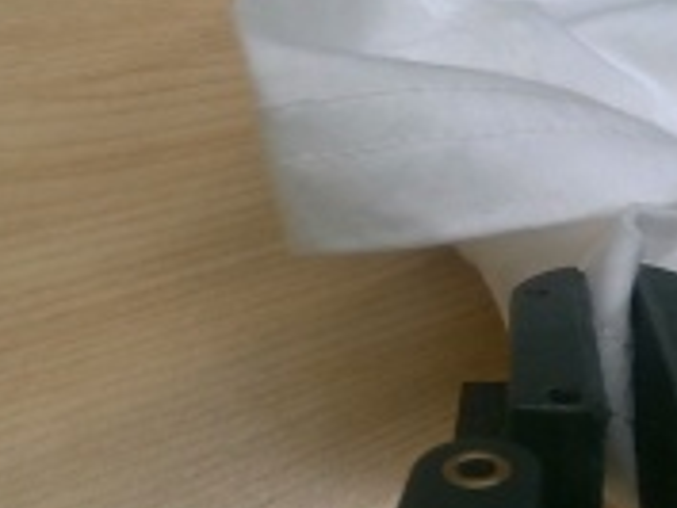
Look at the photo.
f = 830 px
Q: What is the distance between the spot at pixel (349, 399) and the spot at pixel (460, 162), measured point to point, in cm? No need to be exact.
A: 5 cm.
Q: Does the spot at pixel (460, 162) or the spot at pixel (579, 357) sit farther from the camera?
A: The spot at pixel (460, 162).
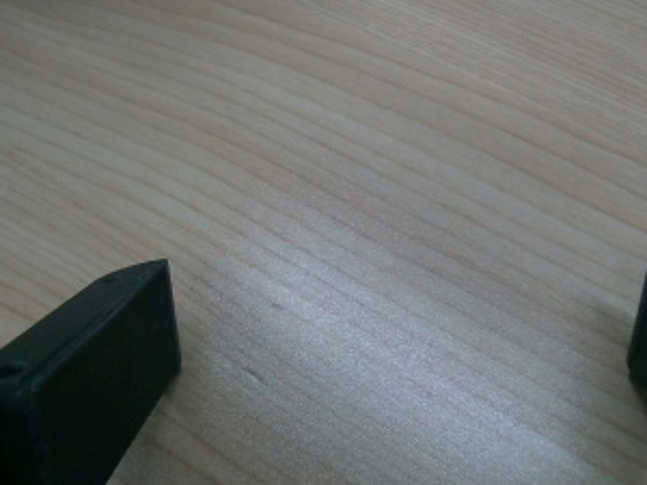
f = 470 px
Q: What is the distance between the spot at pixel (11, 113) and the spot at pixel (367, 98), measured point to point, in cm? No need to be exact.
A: 10 cm.
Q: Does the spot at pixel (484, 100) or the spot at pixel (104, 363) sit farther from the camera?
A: The spot at pixel (484, 100).
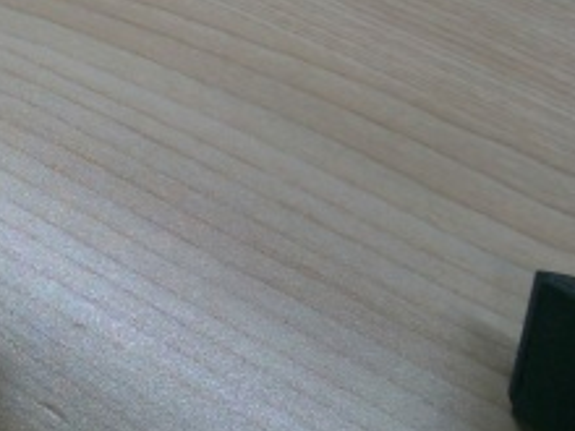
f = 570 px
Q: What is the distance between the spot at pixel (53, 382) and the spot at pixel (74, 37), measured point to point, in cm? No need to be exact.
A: 8 cm.
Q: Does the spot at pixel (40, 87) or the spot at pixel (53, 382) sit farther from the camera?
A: The spot at pixel (40, 87).
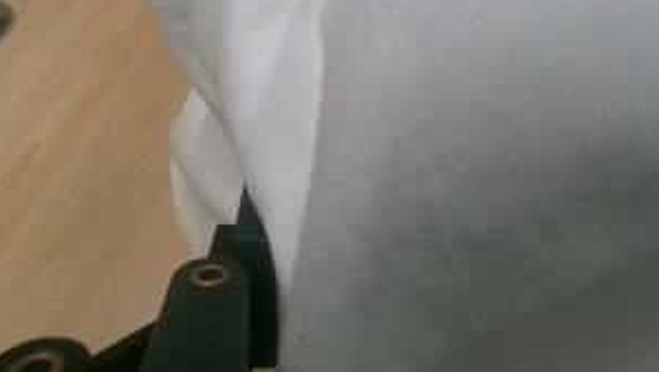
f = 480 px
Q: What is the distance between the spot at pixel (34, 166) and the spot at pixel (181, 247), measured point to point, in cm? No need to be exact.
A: 10 cm.
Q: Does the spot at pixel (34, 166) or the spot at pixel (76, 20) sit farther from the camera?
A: The spot at pixel (76, 20).
